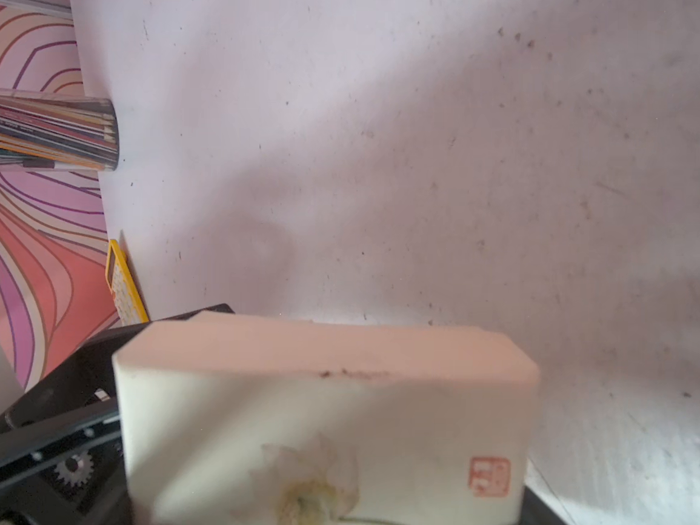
Input: the depth at the spot at column 276, row 509?
Output: 81 millimetres
Input: depth of the spot at column 697, row 279
Output: 112 millimetres
Input: Using depth, how far is the spot at column 697, row 279 from the spot at column 16, row 420?
Output: 230 millimetres
Input: What's the camera's distance to the spot at column 411, row 402?
Output: 77 millimetres
Input: Is the separation between the spot at column 16, row 420 and the camera under 80 millimetres? Return a boolean.
Output: False
Input: Quick sanity check: the spot at column 188, row 188 more than 270 millimetres out from the camera? Return a boolean.
Output: True
Input: Give the depth of the spot at column 556, row 395 relative to the camera.
Output: 142 millimetres
